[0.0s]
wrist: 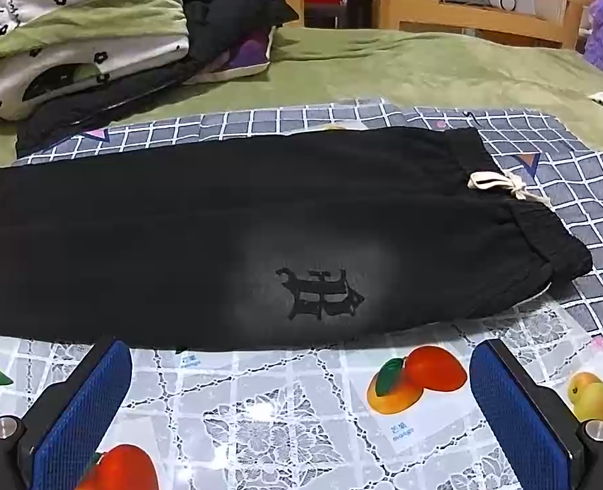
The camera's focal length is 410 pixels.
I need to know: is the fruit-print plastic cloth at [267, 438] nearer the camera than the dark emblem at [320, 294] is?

yep

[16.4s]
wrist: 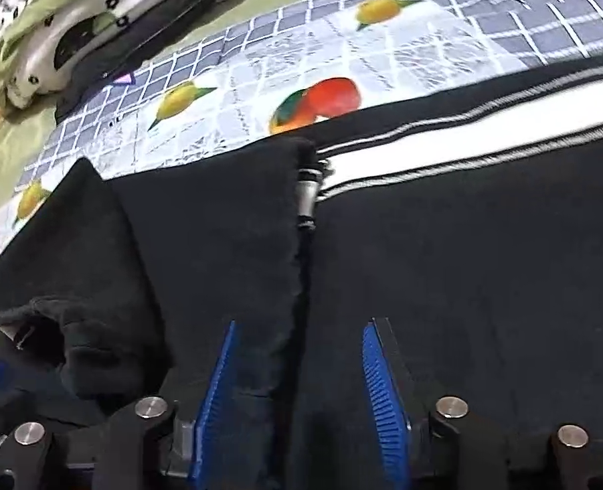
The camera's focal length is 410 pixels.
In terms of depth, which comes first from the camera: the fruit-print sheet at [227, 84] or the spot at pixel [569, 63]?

the spot at pixel [569, 63]

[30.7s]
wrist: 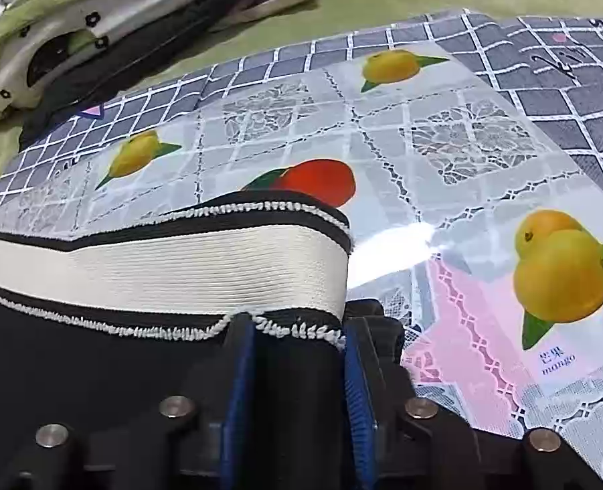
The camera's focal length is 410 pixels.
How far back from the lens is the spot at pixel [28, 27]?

46.6 centimeters

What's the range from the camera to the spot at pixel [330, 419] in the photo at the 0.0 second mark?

27.7 centimeters

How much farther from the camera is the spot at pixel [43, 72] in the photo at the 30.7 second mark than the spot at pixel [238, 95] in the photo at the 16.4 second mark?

14.6 centimeters

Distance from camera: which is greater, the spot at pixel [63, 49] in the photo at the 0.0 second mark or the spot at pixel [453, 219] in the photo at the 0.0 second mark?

the spot at pixel [63, 49] in the photo at the 0.0 second mark

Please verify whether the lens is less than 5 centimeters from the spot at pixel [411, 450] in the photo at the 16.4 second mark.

nope

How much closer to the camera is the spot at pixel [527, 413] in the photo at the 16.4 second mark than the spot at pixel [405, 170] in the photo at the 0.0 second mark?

35.2 centimeters

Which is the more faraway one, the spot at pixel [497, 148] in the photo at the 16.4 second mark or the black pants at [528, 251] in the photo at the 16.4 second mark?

the spot at pixel [497, 148] in the photo at the 16.4 second mark

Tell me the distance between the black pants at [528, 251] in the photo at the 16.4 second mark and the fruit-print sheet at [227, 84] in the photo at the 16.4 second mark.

33.7 centimeters

